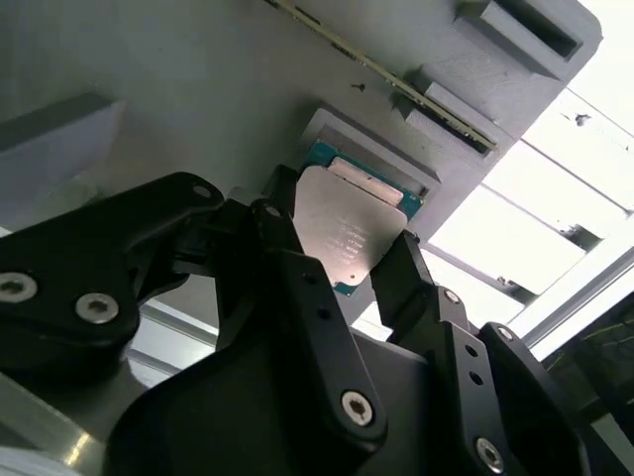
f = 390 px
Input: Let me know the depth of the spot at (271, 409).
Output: 0.07m.
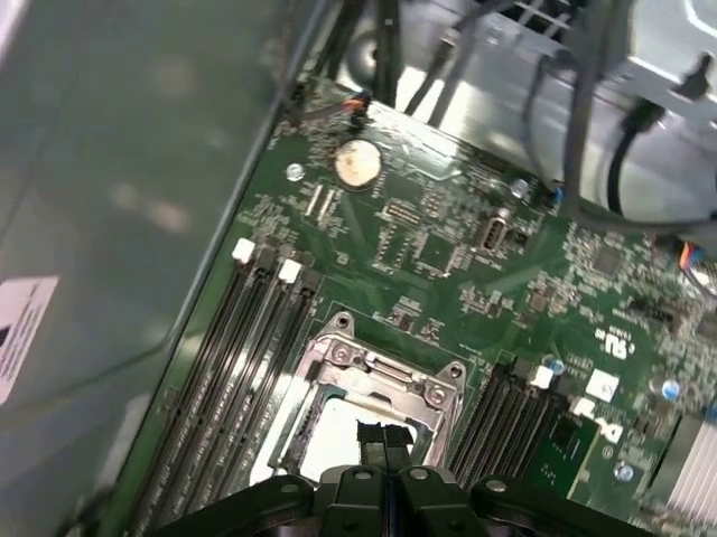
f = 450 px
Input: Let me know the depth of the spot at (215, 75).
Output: 0.13m.
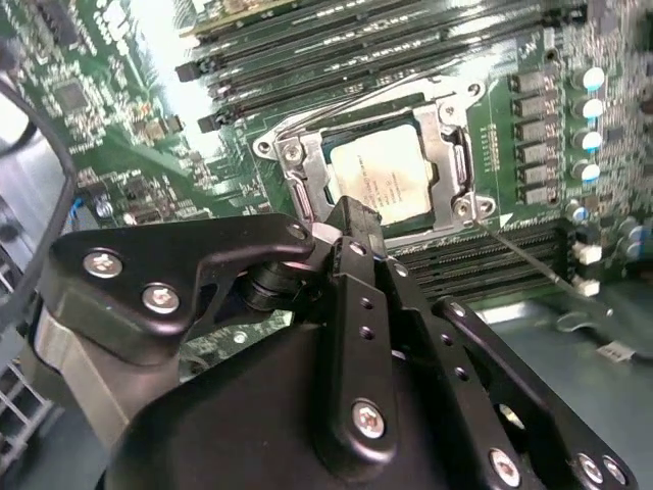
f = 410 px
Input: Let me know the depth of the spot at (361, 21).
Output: 0.16m.
